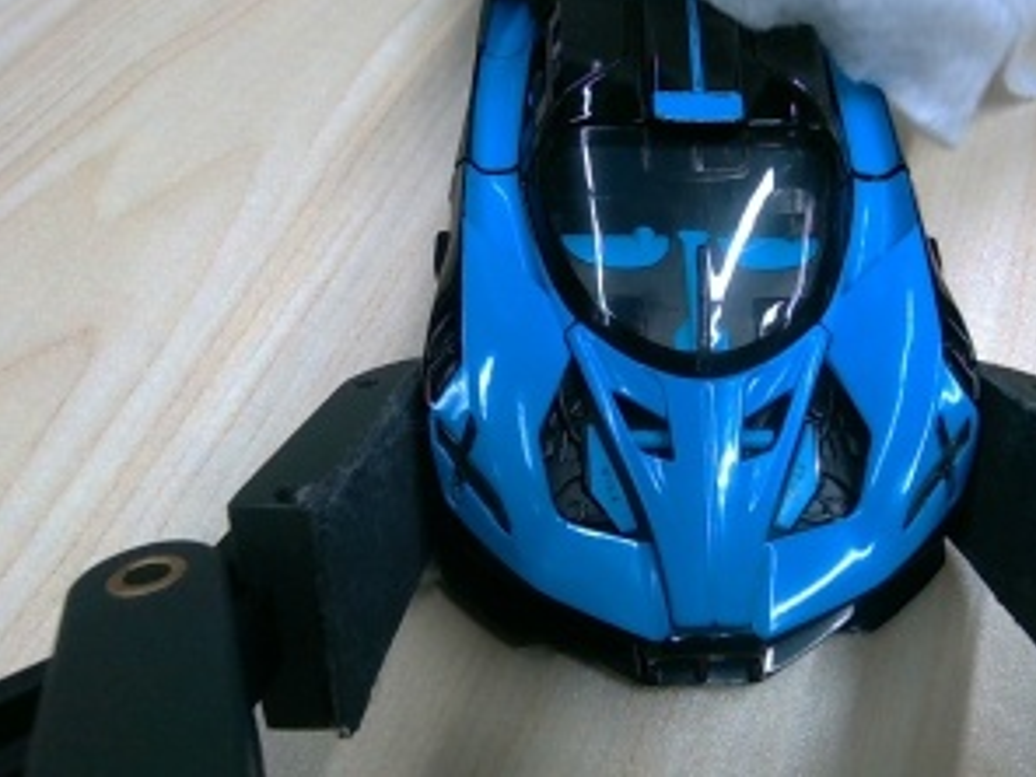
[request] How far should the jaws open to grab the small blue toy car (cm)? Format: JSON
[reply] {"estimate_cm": 5.9}
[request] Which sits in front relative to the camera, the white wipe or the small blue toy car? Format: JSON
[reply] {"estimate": "small blue toy car"}
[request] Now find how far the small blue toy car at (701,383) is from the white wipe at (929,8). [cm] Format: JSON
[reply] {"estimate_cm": 6.2}
